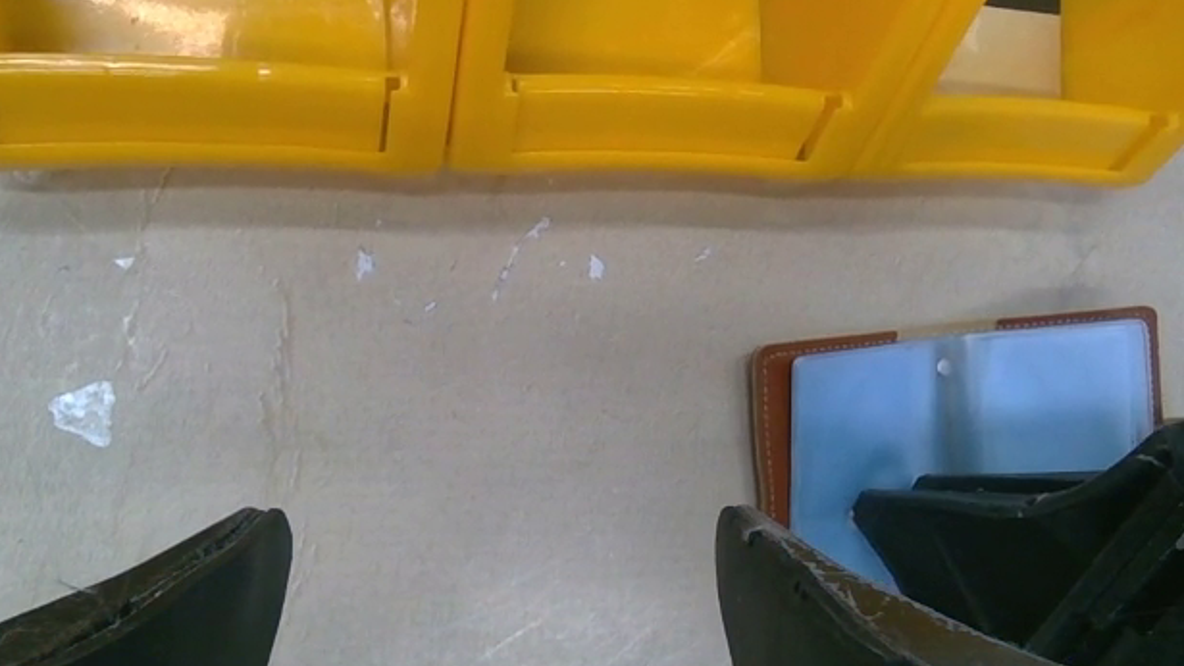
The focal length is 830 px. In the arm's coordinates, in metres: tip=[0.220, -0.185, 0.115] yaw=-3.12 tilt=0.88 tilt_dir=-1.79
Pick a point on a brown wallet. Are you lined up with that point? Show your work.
Brown wallet: at (771, 360)
Spot straight below the gripper: (417, 474)
Gap right in the image: about 0.115 m
Gap up in the image: about 0.036 m
Image right, in the arm's axes = (cos(yaw), sin(yaw)) = (cos(-3.12), sin(-3.12)) = (-1.000, -0.022)
Image up, in the arm's axes = (-sin(yaw), cos(yaw)) = (0.022, -1.000)
Move = gap right * image right + gap up * image up = 0.115 * (-1.000, -0.022) + 0.036 * (0.022, -1.000) = (-0.114, -0.039) m
Target = tip + move = (0.220, -0.185) + (-0.114, -0.039) = (0.106, -0.224) m
Distance to move = sqrt((-0.114)^2 + (-0.039)^2) = 0.120 m
Lined up (within 0.02 m)? 0.120 >= 0.02, so no
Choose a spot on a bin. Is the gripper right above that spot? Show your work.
Bin: at (214, 89)
Spot straight below the gripper: (417, 474)
Gap right in the image: about -0.054 m
Gap up in the image: about 0.093 m
Image right, in the arm's axes = (cos(yaw), sin(yaw)) = (cos(-3.12), sin(-3.12)) = (-1.000, -0.022)
Image up, in the arm's axes = (-sin(yaw), cos(yaw)) = (0.022, -1.000)
Move = gap right * image right + gap up * image up = -0.054 * (-1.000, -0.022) + 0.093 * (0.022, -1.000) = (0.056, -0.092) m
Target = tip + move = (0.220, -0.185) + (0.056, -0.092) = (0.276, -0.277) m
Distance to move = sqrt(0.056^2 + (-0.092)^2) = 0.108 m
Lined up (within 0.02 m)? 0.108 >= 0.02, so no
